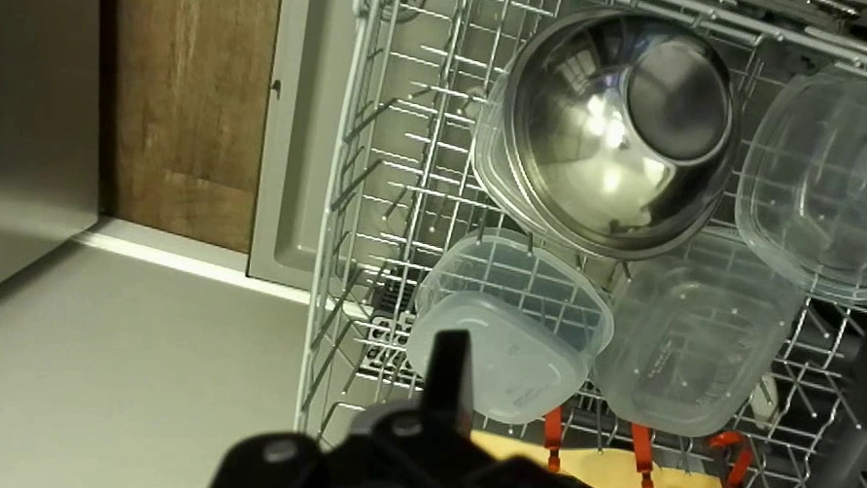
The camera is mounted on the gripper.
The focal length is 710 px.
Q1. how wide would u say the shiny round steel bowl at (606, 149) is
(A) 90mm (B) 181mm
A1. B

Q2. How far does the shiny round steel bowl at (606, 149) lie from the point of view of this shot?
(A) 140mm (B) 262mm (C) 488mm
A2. C

